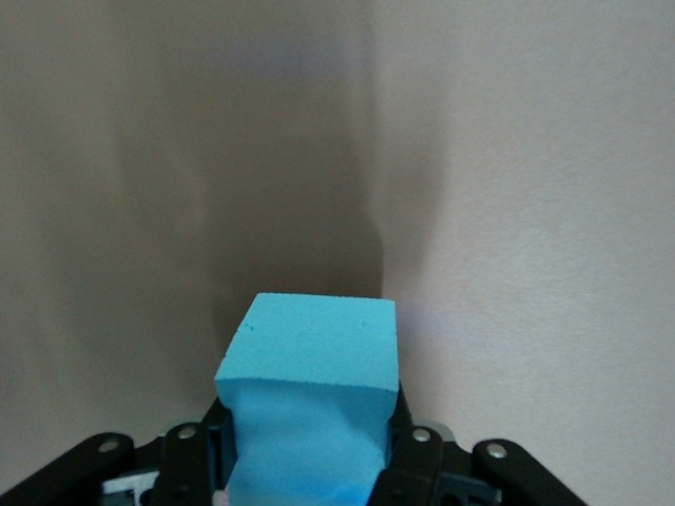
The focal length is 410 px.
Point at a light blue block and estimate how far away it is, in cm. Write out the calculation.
Pixel: (308, 374)
Opposite edges: (220, 399), (396, 399)
Size in pixels = 396 − 220 = 176 px
Actual size ≈ 5.5 cm
Depth = focal length × actual size / size in pixels = 410 × 5.5 / 176 = 12.8 cm
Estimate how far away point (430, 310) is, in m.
0.192
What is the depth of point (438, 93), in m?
0.159
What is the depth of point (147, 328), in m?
0.228
